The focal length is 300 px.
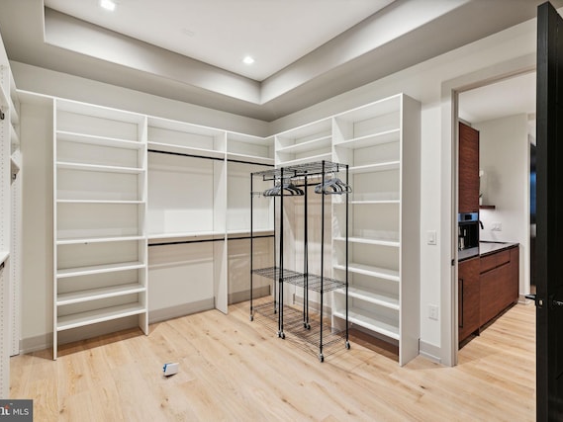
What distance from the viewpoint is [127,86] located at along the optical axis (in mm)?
3210

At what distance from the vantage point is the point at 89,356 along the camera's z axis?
8.81 ft

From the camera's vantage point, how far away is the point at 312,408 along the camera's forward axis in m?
2.00

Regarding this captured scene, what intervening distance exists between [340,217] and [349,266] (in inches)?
19.8

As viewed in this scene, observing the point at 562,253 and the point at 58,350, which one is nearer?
the point at 562,253

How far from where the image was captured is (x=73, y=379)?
2.32 metres

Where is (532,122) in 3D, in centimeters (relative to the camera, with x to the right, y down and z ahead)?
(367, -130, 439)

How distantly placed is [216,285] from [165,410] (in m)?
1.94

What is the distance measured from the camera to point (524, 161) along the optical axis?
4.19 metres

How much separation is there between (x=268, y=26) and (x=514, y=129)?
3.90 metres

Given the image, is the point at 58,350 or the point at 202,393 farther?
the point at 58,350

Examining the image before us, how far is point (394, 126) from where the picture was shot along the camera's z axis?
9.50ft

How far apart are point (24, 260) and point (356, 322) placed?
10.2 feet

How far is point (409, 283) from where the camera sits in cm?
257

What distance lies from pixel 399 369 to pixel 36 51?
4012mm

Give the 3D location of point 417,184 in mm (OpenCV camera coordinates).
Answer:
(1205, -238, 2670)

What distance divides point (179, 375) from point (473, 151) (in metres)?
3.54

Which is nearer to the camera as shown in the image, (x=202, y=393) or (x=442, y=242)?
(x=202, y=393)

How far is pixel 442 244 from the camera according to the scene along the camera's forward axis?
2.55 m

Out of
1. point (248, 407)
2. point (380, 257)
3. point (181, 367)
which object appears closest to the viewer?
point (248, 407)

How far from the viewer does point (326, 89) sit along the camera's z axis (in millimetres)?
3315

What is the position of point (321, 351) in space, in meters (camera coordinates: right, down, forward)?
(0.34, 1.21, 2.59)

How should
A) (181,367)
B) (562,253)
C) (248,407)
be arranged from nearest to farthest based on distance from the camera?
(562,253)
(248,407)
(181,367)
